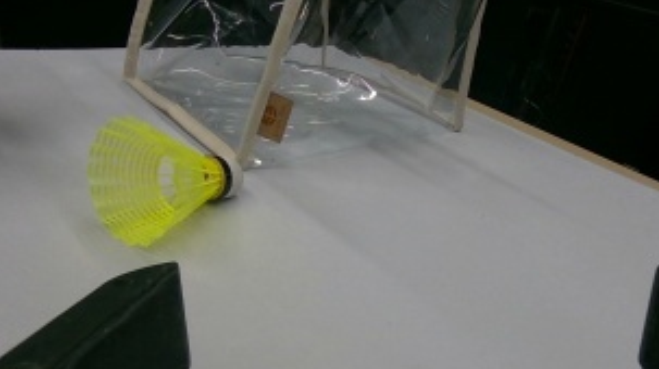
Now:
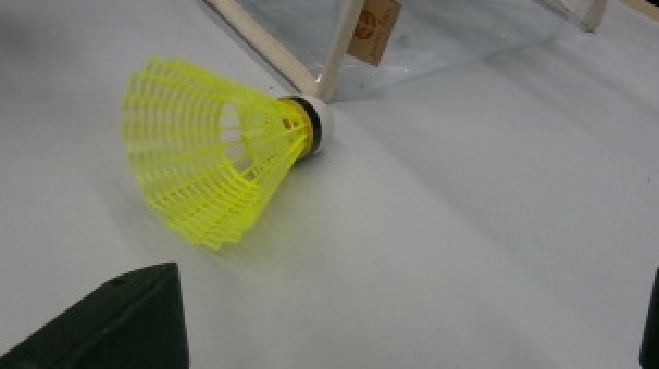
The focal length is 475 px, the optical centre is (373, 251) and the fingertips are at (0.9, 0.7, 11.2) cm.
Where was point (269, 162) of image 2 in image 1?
[193, 199]
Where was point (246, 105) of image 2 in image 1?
[179, 160]
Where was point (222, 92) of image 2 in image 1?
[161, 147]
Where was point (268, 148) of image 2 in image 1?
[193, 191]
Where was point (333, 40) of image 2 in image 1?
[246, 123]
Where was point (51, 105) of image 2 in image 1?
[31, 168]
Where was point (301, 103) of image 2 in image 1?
[217, 158]
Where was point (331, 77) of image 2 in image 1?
[247, 151]
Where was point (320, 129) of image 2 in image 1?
[231, 177]
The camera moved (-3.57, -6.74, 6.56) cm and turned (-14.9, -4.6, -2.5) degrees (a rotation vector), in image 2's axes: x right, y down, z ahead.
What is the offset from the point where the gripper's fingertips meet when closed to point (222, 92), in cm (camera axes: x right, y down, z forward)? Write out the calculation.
In image 1: (161, 147)
Lens distortion: small
Without the rotation = (161, 147) rotated by (14.9, 4.6, 2.5) degrees = (195, 3)
Parallax in y = 3 − 92 = -89 px
Pixels from centre = 3 − 251 = -248 px
Depth = (focal length × move down − pixels from centre × move ahead) ÷ parallax = (475 × (-6.74) − (-248) × 6.56) ÷ (-89) = (-3201.5 − (-1626.88)) ÷ (-89) = -1574.62 ÷ (-89) = 17.7 cm
Right of the camera = (x − centre x) × depth ÷ focal length = (222 − 373) × 17.7 ÷ 475 = -5.6 cm
Down from the camera = (y − centre y) × depth ÷ focal length = (92 − 251) × 17.7 ÷ 475 = -5.9 cm
From the fingertips = (right, down, depth) − fingertips = (-5.6, -5.9, 17.7) − (0.9, 0.7, 11.2) = (-6.5, -6.6, 6.5) cm
Between the fingers? no
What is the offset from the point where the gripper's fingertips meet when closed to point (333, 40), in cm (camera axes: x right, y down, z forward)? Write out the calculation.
In image 1: (246, 123)
Lens distortion: small
Without the rotation = (246, 123) rotated by (14.9, 4.6, 2.5) degrees = (283, -24)
Parallax in y = -24 − 40 = -64 px
Pixels from centre = -24 − 251 = -275 px
Depth = (focal length × move down − pixels from centre × move ahead) ÷ parallax = (475 × (-6.74) − (-275) × 6.56) ÷ (-64) = (-3201.5 − (-1804)) ÷ (-64) = -1397.5 ÷ (-64) = 21.8 cm
Right of the camera = (x − centre x) × depth ÷ focal length = (333 − 373) × 21.8 ÷ 475 = -1.8 cm
Down from the camera = (y − centre y) × depth ÷ focal length = (40 − 251) × 21.8 ÷ 475 = -9.7 cm
From the fingertips = (right, down, depth) − fingertips = (-1.8, -9.7, 21.8) − (0.9, 0.7, 11.2) = (-2.7, -10.4, 10.6) cm
Between the fingers? no
